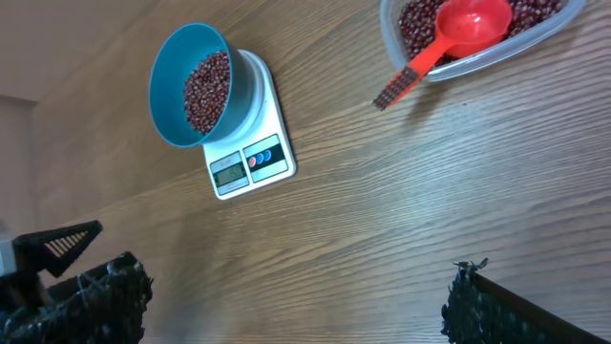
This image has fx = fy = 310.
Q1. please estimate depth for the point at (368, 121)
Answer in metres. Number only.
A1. 0.393

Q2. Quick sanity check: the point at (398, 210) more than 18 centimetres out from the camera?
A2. yes

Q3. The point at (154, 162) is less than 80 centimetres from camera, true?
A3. yes

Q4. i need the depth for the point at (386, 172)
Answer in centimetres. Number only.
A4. 38.1

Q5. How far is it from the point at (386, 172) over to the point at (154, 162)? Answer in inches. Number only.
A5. 18.0

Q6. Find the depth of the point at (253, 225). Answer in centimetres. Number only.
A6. 48.2

